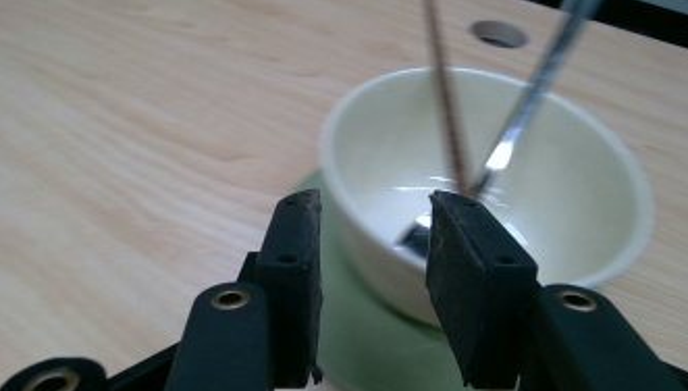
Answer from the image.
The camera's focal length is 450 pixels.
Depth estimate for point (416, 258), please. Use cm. About 13.6 cm.
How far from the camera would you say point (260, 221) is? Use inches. It's 9.1 in away.
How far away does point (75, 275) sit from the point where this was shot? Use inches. 7.9 in.
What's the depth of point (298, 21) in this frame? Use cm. Around 38.2 cm.
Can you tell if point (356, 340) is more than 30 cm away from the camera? No.
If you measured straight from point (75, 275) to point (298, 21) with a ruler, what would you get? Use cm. My estimate is 26.9 cm.
